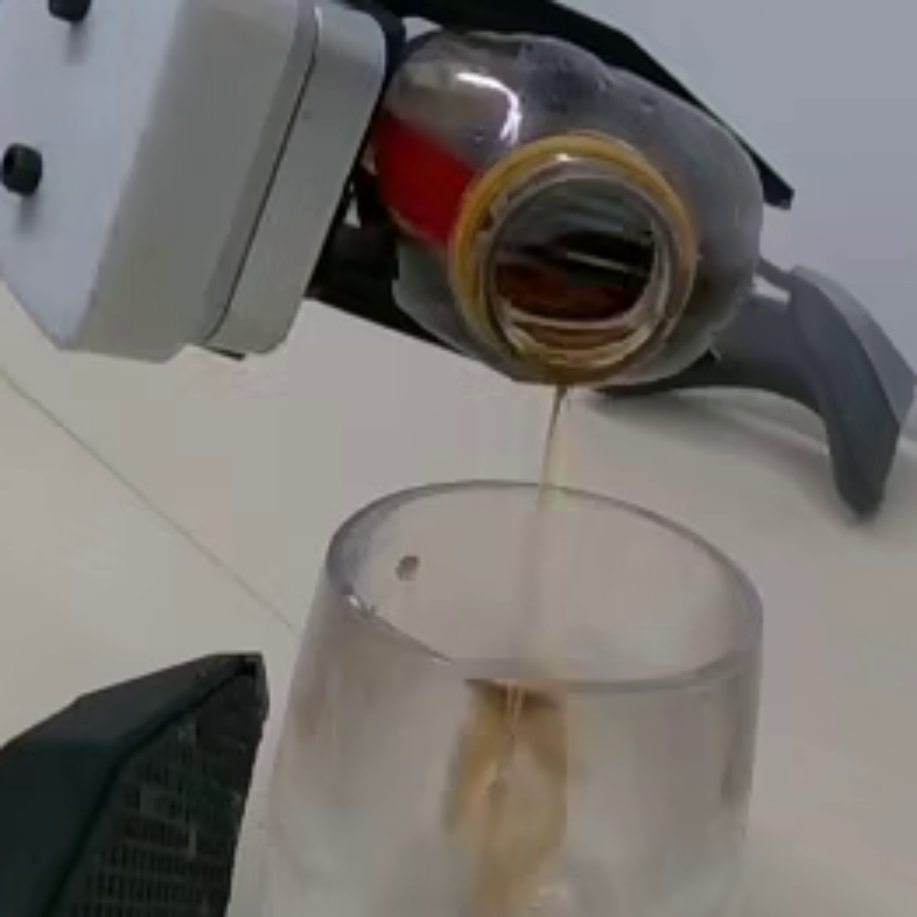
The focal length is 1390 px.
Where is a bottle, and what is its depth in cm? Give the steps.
Position in the image: (572, 211)
Edge pixels: (482, 358), (626, 70)
Size in the image = √((626 - 482)² + (358 - 70)²) = 322 px
Actual size ≈ 3.8 cm
Depth = focal length · actual size / size in the image = 1390 · 3.8 / 322 = 16.4 cm
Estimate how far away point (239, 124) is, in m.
0.14
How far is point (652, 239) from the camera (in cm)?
15.7
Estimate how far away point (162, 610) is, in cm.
46.9
